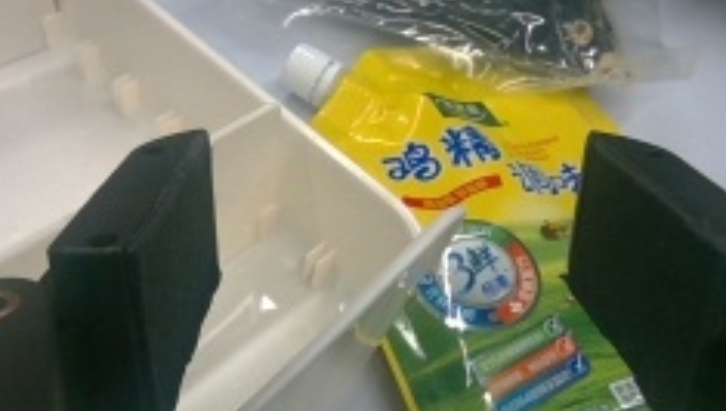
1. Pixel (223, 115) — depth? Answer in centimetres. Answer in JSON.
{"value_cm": 21.3}
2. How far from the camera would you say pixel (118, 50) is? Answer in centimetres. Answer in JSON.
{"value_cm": 24.0}
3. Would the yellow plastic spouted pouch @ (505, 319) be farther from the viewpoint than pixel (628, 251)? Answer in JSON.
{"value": true}
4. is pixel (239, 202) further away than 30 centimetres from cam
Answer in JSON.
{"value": false}
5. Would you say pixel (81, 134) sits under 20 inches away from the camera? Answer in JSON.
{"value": true}
